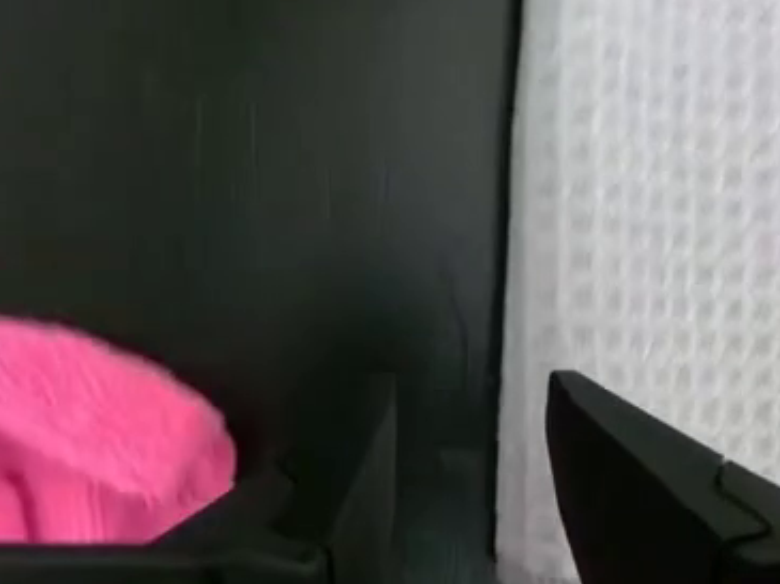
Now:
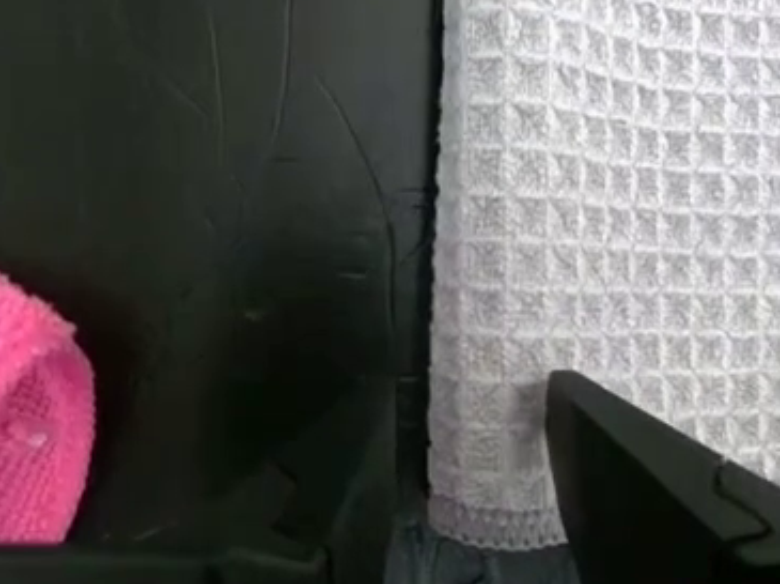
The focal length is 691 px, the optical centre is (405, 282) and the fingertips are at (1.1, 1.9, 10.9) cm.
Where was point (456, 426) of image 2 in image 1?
[524, 507]
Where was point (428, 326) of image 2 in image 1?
[498, 384]
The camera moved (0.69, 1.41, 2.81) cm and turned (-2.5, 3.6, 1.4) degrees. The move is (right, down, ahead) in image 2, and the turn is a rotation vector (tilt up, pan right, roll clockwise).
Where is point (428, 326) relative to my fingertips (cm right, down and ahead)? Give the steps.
In image 1: (498, 384)
Lens distortion: small
Corrected for the turn = (498, 384) rotated by (2.5, -3.6, -1.4) degrees = (456, 351)
Disparity in x = 456 - 428 = 28 px
Pixels from centre = 456 - 405 = 51 px
Depth = (focal length · move right - pixels from centre · move ahead) / disparity = (691 · 0.69 - 51 · 2.81) / 28 = (476.79 - 143.31) / 28 = 333.48 / 28 = 11.9 cm
Right of the camera = (x - centre x) · depth / focal length = (428 - 405) · 11.9 / 691 = 0.4 cm
Down from the camera = (y - centre y) · depth / focal length = (326 - 282) · 11.9 / 691 = 0.8 cm
Offset = (right, down, depth) - fingertips = (0.4, 0.8, 11.9) - (1.1, 1.9, 10.9) = (-0.7, -1.1, 1.0) cm
If I closed now, would that point be between the fingertips? maybe
